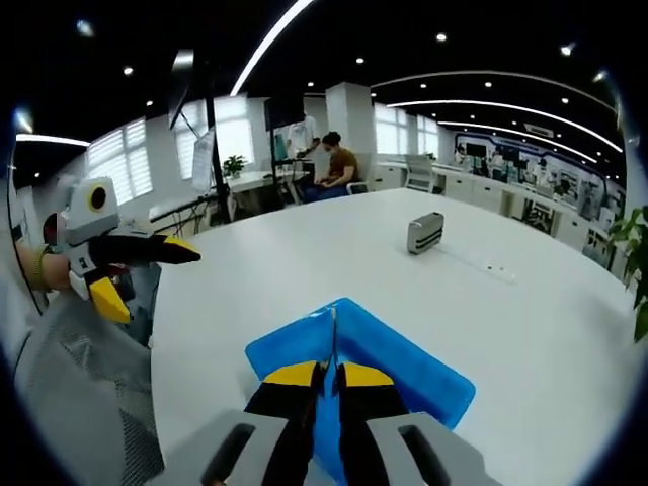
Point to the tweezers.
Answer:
(334, 325)

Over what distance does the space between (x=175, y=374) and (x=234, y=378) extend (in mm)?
83

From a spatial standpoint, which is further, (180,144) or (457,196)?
(180,144)

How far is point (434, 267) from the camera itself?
1.196 ft

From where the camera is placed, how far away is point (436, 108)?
4.024 meters

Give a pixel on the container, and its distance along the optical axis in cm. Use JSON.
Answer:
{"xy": [405, 367], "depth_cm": 16.7}

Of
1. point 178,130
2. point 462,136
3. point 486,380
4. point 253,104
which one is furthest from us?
point 462,136

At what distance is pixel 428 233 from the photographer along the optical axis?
40.4 cm

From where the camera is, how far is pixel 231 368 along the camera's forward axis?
0.202m

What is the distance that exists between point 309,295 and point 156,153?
171.51 inches

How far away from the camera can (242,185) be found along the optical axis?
1.872m

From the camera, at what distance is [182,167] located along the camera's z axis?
3.048 metres

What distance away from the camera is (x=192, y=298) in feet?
1.039

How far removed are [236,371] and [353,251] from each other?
1.044ft

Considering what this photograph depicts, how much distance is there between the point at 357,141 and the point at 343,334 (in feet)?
12.396

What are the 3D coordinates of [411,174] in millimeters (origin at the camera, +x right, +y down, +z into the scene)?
(1136, -1119, 2550)

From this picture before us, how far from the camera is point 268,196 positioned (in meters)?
2.418

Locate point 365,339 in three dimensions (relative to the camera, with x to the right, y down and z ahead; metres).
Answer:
(0.040, 0.084, 0.208)

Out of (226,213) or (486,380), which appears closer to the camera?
(486,380)
